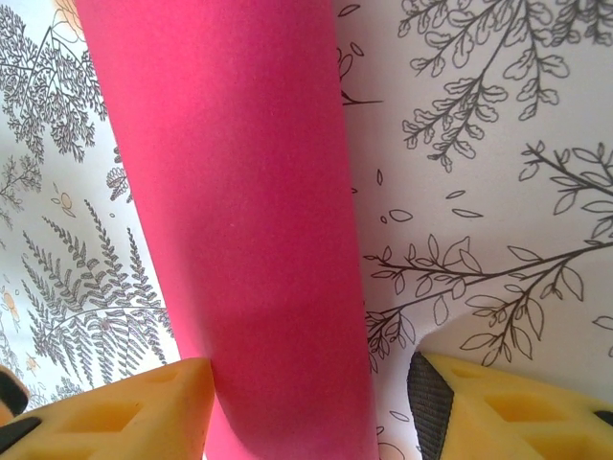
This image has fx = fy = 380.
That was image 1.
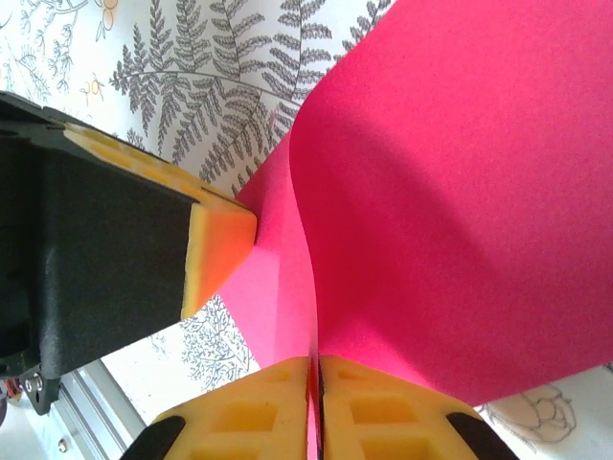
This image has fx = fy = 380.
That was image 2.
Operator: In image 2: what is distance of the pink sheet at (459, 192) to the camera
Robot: 0.092m
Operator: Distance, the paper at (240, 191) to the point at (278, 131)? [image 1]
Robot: 0.014m
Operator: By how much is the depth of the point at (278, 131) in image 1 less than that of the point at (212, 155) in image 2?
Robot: 0.075m
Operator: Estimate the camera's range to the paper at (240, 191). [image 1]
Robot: 0.074m
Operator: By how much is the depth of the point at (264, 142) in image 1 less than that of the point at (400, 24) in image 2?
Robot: 0.025m
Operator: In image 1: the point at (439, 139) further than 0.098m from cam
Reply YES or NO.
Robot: NO
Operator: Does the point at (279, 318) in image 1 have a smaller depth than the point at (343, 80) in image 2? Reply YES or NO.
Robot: YES
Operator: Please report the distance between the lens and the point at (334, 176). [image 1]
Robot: 0.077m
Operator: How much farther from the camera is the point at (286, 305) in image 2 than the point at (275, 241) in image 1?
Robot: 0.055m
